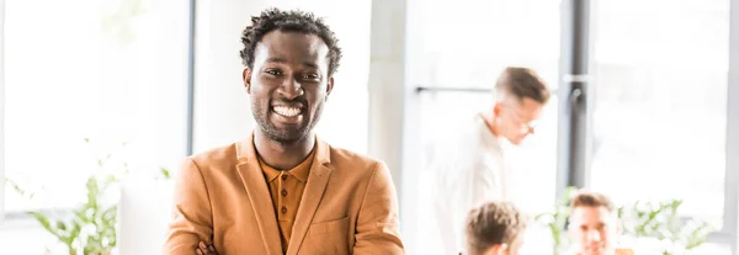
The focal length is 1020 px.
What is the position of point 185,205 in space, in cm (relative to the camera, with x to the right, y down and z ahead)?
(-42, 18, 231)

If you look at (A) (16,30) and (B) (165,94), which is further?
(B) (165,94)

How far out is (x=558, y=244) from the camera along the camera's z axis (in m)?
3.04

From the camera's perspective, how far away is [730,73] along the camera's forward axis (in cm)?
294

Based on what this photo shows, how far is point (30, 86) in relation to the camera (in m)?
3.61

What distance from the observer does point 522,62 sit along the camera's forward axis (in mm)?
3328

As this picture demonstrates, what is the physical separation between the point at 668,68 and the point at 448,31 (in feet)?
2.59

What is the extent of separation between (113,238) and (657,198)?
186 centimetres

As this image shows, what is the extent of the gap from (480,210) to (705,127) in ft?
2.34

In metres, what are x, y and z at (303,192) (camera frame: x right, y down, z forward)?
(-0.15, 0.15, 2.28)

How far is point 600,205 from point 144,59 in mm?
2025

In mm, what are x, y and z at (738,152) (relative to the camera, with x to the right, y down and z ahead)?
(1061, 71, 2926)

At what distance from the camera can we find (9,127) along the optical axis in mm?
3527

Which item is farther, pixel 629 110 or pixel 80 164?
pixel 80 164

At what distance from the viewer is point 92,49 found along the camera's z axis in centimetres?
386

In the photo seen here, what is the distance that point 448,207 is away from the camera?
3.21 meters

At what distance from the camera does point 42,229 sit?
3605 mm

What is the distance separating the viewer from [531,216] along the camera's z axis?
10.3 ft

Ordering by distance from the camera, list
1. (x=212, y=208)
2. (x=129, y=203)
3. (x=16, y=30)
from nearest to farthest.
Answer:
1. (x=212, y=208)
2. (x=129, y=203)
3. (x=16, y=30)

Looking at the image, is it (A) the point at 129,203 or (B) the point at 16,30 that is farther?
(B) the point at 16,30

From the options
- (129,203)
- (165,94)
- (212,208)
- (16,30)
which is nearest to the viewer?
(212,208)

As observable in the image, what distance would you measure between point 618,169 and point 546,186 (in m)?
0.23

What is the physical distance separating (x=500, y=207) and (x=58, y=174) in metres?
1.67
